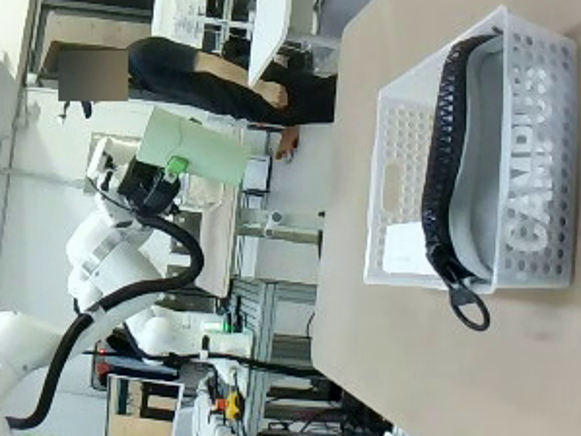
depth check: the point at column 568, row 156 beyond the point at column 4, row 217?
=> No
How far from the camera would you say the point at column 572, row 36 is? Tell me briefly.
=> Roughly 60.0 cm.
In three-dimensional space, how far apart are the point at column 61, row 137 and the point at column 4, row 217? Tell me briefly.
=> That's roughly 92.1 cm.
Which of the point at column 572, row 222 and the point at column 10, row 250 is at the greater distance from the camera? Tell me briefly.
=> It's the point at column 10, row 250.
